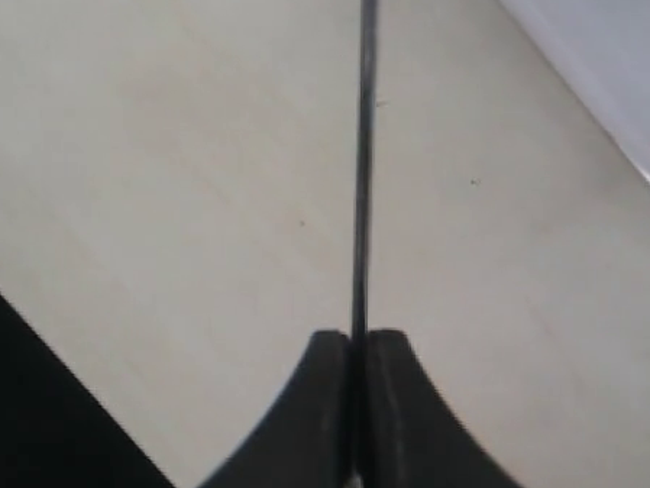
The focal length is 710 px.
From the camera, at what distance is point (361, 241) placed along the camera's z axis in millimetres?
243

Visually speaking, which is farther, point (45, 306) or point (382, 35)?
point (45, 306)

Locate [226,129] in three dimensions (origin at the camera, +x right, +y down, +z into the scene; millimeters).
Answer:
(-34, -39, 246)

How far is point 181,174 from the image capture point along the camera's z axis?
0.254 meters

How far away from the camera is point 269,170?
0.804 ft

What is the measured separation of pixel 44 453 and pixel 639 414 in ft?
0.746

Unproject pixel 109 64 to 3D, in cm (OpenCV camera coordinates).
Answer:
(-7.5, -6.3, 25.1)

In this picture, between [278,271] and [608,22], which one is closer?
[608,22]

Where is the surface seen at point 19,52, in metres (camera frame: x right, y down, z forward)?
(-0.109, -0.069, 0.259)

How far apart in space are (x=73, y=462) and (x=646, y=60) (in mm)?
260

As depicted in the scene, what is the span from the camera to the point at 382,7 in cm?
22.2

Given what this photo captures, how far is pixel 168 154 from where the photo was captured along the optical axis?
25.4cm

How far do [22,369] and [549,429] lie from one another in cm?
20.3

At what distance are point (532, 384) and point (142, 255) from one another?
0.145 metres

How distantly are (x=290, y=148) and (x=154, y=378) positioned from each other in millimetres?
104

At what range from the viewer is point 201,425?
0.277m

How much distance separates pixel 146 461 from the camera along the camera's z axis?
29.4 cm

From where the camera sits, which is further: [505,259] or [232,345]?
[232,345]

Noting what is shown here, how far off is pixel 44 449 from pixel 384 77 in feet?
0.667

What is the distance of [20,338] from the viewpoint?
294mm

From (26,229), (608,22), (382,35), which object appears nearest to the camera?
(608,22)

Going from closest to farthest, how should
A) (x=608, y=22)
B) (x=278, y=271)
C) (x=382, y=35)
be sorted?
(x=608, y=22) < (x=382, y=35) < (x=278, y=271)

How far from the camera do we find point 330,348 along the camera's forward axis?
10.9cm
